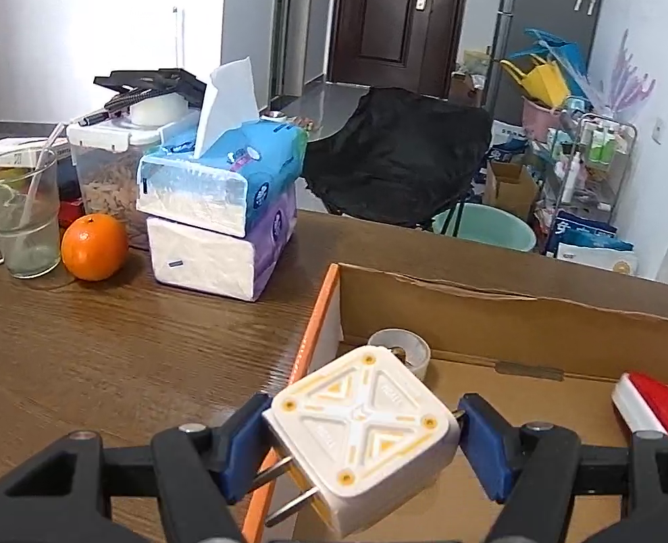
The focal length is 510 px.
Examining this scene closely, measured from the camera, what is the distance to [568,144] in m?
1.92

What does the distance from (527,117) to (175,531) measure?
2.82 metres

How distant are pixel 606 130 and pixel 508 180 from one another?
669 millimetres

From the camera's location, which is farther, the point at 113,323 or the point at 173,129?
the point at 173,129

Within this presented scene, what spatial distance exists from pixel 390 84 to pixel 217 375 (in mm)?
4588

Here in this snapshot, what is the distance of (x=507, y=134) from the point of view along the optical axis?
2695mm

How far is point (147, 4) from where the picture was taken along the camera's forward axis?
7.839 ft

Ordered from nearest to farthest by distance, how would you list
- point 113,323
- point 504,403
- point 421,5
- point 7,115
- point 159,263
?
point 504,403 → point 113,323 → point 159,263 → point 7,115 → point 421,5

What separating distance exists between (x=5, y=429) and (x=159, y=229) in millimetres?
204

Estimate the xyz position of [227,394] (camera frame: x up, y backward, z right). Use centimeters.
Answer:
(-8.4, -33.7, -7.4)

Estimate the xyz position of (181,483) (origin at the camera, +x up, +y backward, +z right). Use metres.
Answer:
(-0.036, -0.078, -0.027)

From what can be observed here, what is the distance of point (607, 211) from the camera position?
1840 millimetres

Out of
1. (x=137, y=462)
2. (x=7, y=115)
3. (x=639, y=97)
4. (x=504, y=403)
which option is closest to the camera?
(x=137, y=462)

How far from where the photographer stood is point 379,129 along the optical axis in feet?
5.50

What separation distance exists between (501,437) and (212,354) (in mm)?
295

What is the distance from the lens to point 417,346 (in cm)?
35.7

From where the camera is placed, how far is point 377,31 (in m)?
4.26

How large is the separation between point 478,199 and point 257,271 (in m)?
2.17

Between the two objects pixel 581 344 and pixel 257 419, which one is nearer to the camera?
pixel 257 419

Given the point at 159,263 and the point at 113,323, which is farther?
the point at 159,263

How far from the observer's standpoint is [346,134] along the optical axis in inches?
65.36

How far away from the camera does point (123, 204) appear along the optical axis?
1.507ft

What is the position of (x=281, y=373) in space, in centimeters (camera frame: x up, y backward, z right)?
(-7.4, -35.9, -3.8)
